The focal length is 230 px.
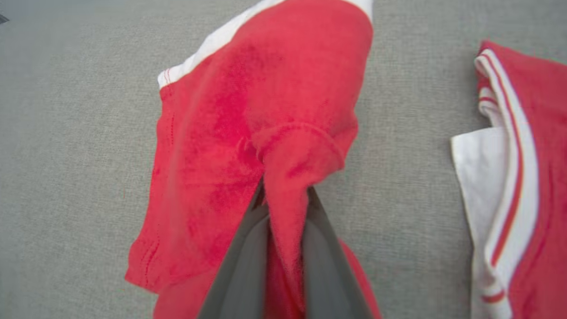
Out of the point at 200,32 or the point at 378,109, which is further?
the point at 200,32

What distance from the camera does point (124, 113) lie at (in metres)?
0.222

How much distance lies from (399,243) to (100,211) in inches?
9.51

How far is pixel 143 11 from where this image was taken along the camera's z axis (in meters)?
0.267

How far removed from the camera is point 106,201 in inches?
7.79

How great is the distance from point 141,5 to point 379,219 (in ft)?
1.159

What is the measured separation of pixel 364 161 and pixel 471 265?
0.291 feet

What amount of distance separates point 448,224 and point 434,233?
1.0cm

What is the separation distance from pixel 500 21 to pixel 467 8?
0.092 ft

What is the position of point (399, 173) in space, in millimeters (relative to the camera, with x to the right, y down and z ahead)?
(80, 10, 163)

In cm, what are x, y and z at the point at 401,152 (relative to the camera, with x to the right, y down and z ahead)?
(8.4, -0.5, 16.6)

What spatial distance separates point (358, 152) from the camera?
0.170 meters

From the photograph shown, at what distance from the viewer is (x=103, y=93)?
22.9 centimetres

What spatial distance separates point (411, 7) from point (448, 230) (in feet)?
0.602

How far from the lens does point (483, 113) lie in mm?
162

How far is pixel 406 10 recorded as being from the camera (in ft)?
0.648

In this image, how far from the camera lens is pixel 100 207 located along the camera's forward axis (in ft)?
0.650

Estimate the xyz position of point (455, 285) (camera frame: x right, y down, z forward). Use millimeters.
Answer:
(104, 76, 141)

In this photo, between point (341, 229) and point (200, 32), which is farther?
point (200, 32)

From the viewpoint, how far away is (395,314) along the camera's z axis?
14.4 cm
